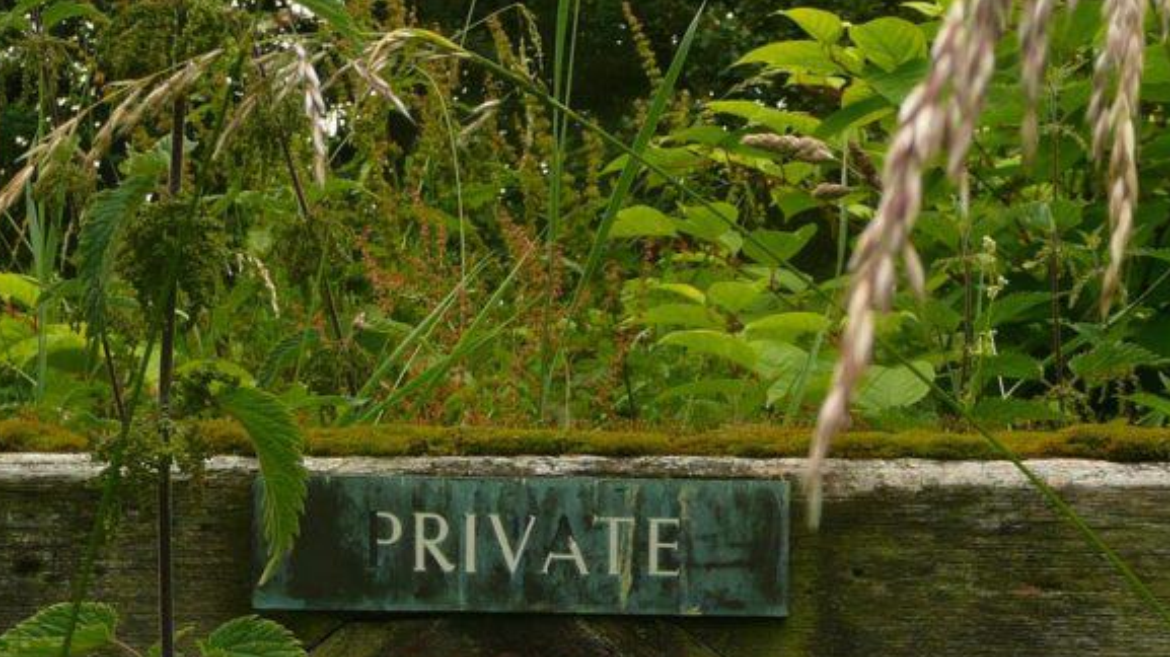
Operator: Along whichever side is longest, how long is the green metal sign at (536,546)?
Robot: 0.26 m
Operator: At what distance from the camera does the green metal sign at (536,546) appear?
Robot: 1.32 m
